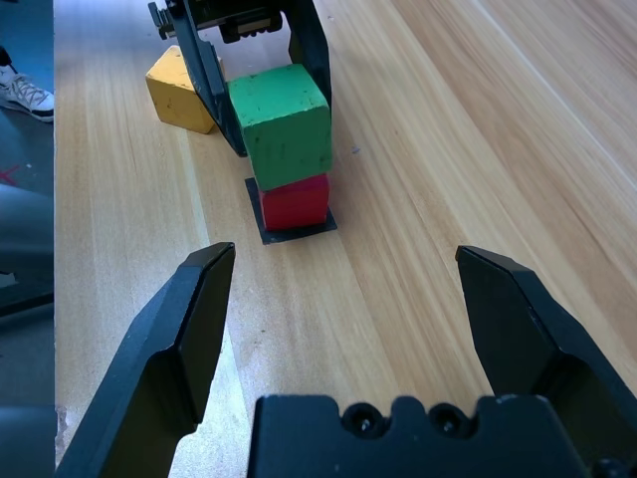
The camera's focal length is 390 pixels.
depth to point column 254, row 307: 23 centimetres.
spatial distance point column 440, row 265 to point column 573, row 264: 9 centimetres.
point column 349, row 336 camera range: 22 centimetres.
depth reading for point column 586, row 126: 31 centimetres.
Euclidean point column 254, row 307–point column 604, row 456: 18 centimetres.
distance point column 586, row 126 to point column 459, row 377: 24 centimetres.
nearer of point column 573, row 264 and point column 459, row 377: Point column 459, row 377.
